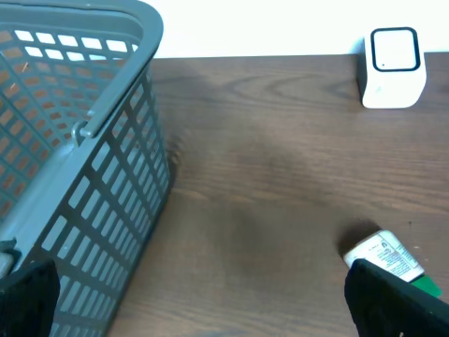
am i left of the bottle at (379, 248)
Yes

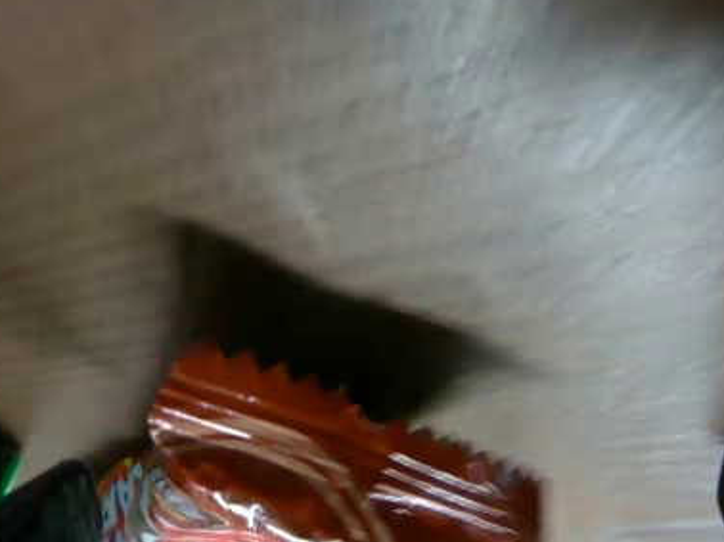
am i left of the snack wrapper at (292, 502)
No

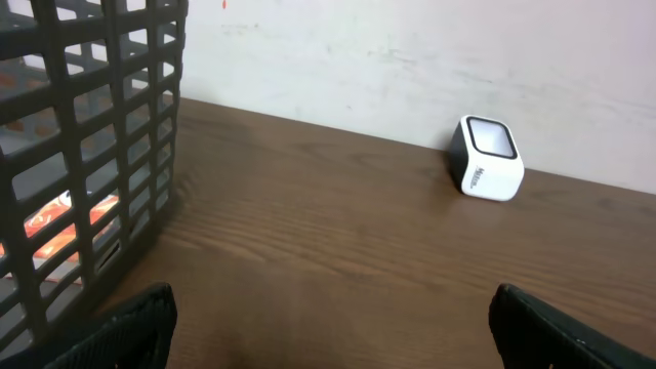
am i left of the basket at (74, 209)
No

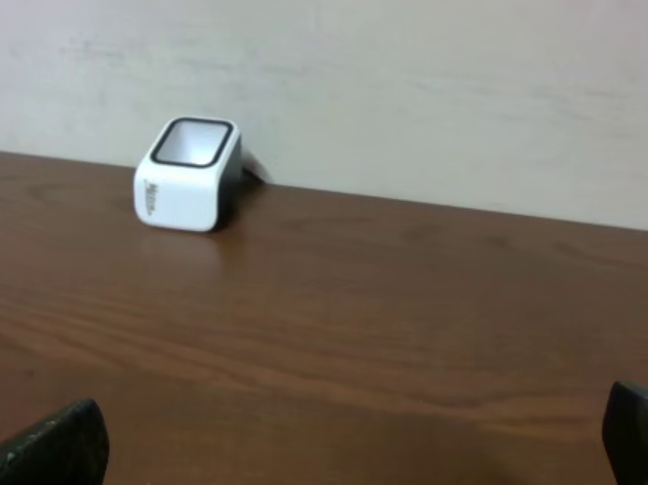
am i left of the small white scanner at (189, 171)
No

